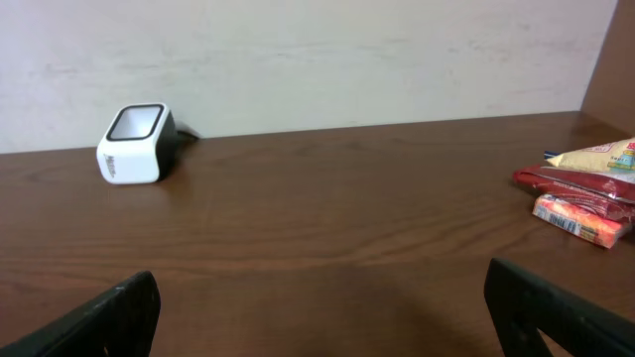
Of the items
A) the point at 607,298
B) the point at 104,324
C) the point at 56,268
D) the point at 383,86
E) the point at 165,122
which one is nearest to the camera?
the point at 104,324

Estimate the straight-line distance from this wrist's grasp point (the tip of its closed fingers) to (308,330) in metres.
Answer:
0.186

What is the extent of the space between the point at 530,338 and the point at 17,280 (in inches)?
17.17

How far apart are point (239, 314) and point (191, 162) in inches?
12.55

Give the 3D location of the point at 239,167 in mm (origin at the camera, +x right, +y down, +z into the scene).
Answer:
(-116, -16, 499)

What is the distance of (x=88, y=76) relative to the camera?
0.538 meters

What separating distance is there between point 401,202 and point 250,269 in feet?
0.642

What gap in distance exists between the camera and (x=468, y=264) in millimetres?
304

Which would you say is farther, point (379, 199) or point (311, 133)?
point (311, 133)

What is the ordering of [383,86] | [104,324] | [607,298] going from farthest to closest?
1. [383,86]
2. [607,298]
3. [104,324]

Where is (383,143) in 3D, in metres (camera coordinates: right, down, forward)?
(0.115, -0.057, 0.538)

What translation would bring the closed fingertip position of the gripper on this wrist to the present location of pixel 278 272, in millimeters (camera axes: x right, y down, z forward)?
(-35, 58, 218)

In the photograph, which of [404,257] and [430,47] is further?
[430,47]

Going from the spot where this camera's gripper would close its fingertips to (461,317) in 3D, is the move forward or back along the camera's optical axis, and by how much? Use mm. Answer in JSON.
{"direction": "forward", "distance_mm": 162}

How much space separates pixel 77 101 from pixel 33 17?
133mm

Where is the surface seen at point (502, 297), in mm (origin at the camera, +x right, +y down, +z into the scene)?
(51, 33, 86)

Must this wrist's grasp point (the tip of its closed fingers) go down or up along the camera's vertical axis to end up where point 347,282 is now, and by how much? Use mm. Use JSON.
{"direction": "down", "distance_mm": 62}

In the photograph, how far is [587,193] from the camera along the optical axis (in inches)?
13.28

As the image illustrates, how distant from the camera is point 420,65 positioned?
54.0 cm

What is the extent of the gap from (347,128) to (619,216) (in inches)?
15.43

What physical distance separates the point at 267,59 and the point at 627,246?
51.3 centimetres

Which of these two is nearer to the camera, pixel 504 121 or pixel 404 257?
pixel 404 257

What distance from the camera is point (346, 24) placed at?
1.660 feet

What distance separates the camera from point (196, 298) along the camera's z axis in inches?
11.45

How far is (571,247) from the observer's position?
1.033 feet

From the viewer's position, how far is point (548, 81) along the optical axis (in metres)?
0.558

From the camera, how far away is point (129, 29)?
503 millimetres
